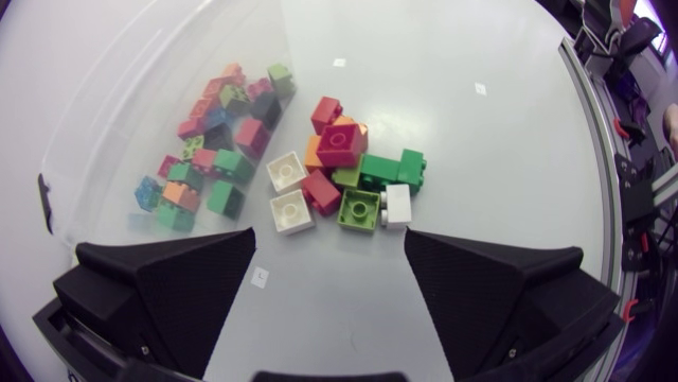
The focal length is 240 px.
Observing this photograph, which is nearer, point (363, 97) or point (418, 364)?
point (418, 364)

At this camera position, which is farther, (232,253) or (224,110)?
(224,110)

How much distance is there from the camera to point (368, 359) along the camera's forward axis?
0.539 ft

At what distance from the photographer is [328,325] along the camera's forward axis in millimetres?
183

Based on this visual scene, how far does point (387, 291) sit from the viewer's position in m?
0.19

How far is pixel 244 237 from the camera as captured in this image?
96 millimetres

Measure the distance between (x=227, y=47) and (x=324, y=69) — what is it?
17.7 centimetres

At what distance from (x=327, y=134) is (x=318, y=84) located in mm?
118

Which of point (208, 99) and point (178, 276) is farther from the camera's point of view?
point (208, 99)

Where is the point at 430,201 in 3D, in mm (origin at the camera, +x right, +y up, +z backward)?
(97, -27, -214)

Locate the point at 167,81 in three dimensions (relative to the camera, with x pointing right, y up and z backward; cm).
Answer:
(-9.3, 5.3, -10.9)

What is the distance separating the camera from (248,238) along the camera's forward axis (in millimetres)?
100

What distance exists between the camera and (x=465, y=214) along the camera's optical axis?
0.20 m

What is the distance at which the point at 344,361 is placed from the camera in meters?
0.17

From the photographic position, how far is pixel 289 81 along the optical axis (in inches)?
10.76

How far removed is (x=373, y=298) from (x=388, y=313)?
0.77 inches

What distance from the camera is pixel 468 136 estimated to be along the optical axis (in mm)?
233

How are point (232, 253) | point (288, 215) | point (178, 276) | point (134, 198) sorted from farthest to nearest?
point (288, 215), point (134, 198), point (232, 253), point (178, 276)

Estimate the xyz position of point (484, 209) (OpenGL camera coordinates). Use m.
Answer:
(0.153, -0.036, -0.199)

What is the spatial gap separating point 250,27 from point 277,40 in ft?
0.18

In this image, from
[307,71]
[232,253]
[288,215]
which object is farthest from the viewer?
[307,71]

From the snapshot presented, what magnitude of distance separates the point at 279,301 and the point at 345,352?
3.08 inches

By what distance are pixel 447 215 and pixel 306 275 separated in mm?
142
